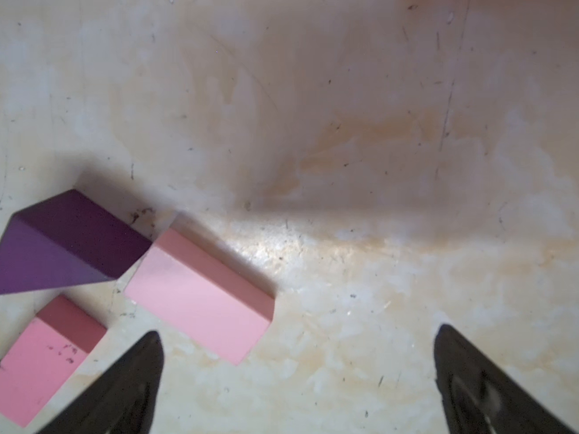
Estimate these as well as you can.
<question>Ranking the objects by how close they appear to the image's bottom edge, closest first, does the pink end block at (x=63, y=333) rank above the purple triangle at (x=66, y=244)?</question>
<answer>Yes.</answer>
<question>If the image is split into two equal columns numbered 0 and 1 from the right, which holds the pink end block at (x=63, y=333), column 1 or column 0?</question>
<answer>Column 1.</answer>
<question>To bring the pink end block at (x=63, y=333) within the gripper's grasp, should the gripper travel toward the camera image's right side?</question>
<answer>No.</answer>
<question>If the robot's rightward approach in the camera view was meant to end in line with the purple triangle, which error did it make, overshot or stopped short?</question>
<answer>Overshot.</answer>
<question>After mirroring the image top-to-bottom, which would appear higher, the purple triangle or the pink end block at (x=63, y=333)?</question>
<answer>The pink end block.</answer>
